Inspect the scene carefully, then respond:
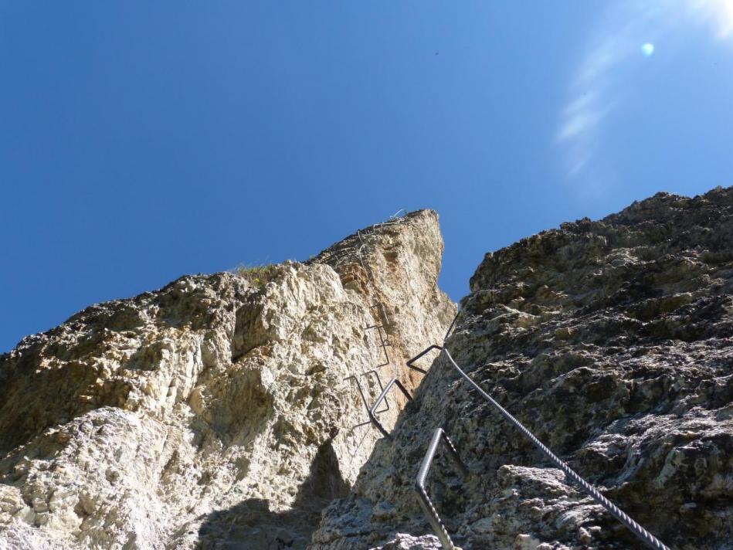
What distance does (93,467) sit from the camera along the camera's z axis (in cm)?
693

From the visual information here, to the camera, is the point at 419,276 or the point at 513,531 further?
the point at 419,276

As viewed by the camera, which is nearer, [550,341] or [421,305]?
[550,341]

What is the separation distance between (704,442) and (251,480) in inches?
242

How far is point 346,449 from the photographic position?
912 cm

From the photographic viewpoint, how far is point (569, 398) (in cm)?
444

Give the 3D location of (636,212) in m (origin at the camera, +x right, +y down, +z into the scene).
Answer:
(3.70, -0.86, 8.03)

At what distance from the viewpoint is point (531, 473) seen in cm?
367

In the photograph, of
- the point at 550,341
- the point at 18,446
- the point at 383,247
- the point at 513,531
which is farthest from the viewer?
the point at 383,247

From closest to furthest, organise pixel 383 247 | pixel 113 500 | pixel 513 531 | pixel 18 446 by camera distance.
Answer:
pixel 513 531 → pixel 113 500 → pixel 18 446 → pixel 383 247

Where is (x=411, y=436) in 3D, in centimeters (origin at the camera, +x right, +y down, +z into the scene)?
(43, 154, 557)

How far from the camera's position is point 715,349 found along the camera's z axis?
424cm

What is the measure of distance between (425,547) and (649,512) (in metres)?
1.19

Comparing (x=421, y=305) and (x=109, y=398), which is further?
(x=421, y=305)

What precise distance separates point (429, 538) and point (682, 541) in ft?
4.31

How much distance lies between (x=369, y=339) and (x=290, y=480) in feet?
17.2

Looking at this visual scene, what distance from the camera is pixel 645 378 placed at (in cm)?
424

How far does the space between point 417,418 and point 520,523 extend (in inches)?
104

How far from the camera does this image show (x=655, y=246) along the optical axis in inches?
269

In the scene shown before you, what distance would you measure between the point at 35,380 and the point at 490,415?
7.46 metres

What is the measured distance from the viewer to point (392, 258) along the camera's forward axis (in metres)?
18.2

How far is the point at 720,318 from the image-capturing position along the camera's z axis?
4686 millimetres

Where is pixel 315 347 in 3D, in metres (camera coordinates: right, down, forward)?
(-0.98, 1.38, 11.22)
